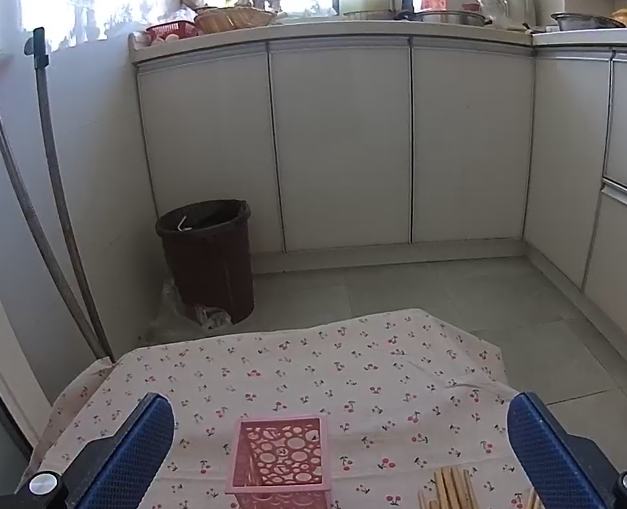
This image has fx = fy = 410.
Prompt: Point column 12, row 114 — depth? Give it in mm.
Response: 549

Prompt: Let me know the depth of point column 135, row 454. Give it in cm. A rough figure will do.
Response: 8

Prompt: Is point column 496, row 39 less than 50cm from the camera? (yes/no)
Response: no

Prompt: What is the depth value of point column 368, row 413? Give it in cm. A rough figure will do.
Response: 44

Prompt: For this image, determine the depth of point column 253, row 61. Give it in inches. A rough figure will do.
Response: 42

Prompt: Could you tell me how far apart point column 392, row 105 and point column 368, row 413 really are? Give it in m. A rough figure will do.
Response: 0.93

